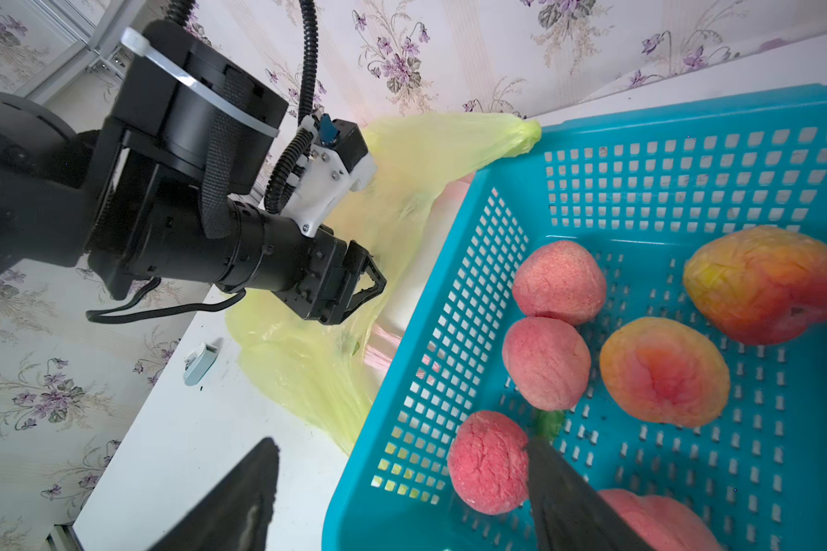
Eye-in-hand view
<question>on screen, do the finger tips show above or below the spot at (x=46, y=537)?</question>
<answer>The finger tips appear above the spot at (x=46, y=537) in the image.</answer>
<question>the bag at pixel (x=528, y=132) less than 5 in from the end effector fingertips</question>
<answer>No.</answer>
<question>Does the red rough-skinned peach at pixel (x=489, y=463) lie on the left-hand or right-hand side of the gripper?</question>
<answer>Hmm, right.</answer>
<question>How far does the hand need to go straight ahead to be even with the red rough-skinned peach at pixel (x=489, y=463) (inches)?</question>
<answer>The red rough-skinned peach at pixel (x=489, y=463) is 3.0 in ahead.</answer>
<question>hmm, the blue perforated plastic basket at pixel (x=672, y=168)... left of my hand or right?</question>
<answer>Right, I think.</answer>
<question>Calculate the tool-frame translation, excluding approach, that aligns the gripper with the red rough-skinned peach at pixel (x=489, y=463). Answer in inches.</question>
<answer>The sideways and vertical offset from the gripper's axis to the red rough-skinned peach at pixel (x=489, y=463) is 2.4 in to the right and 4.5 in down.</answer>
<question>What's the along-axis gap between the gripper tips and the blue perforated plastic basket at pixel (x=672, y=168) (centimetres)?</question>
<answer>Looks like 19.2 cm.</answer>
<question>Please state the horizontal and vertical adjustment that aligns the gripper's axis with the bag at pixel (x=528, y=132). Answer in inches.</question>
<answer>The sideways and vertical offset from the gripper's axis to the bag at pixel (x=528, y=132) is 4.1 in to the right and 2.9 in up.</answer>
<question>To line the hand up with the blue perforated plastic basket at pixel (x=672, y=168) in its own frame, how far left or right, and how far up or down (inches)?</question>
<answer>To center the blue perforated plastic basket at pixel (x=672, y=168) on the tool axis, the gripper moves 8.3 in to the right and 2.0 in up.</answer>
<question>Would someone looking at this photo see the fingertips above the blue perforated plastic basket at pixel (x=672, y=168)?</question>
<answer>No.</answer>
